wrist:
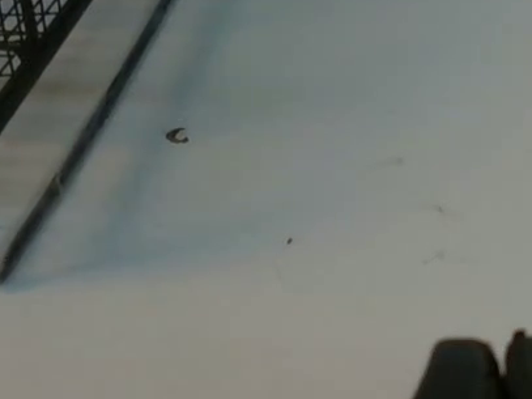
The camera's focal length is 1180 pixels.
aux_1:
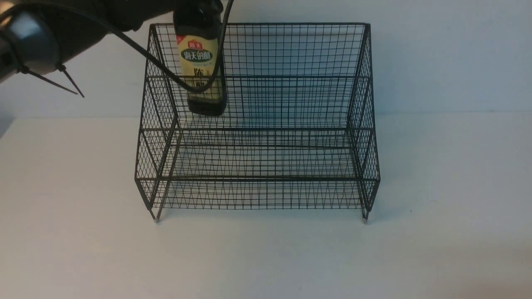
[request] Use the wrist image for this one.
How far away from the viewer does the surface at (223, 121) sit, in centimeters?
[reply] 42.5 cm
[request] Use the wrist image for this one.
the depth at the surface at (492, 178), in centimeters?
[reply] 38.7 cm
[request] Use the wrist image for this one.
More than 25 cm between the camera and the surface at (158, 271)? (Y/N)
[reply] Y
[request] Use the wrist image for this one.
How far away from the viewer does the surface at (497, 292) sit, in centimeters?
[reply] 34.6 cm
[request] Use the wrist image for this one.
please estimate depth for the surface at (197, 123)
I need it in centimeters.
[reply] 42.7 cm
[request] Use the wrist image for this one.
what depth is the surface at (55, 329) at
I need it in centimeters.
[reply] 35.3 cm
